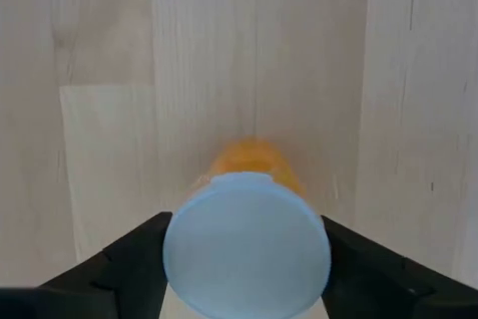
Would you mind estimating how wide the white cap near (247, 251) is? 0.043 meters, roughly.
